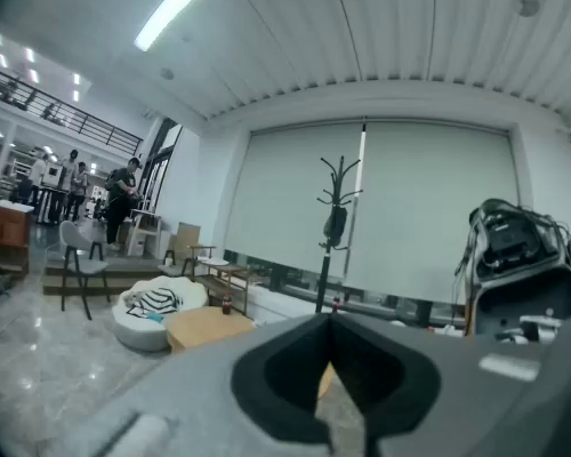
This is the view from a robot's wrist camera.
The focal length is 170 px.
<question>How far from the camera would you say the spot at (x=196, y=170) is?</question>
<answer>283 cm</answer>
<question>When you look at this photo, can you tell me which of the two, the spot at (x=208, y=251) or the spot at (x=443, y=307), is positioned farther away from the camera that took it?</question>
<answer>the spot at (x=208, y=251)</answer>
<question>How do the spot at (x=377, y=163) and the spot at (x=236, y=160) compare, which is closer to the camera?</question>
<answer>the spot at (x=377, y=163)</answer>
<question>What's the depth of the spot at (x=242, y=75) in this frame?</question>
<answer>178 cm</answer>
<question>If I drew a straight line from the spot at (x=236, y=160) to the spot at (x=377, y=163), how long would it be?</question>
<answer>193 cm</answer>
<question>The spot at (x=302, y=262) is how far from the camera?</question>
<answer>184 cm</answer>
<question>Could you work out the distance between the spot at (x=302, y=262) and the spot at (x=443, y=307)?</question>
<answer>158 cm</answer>
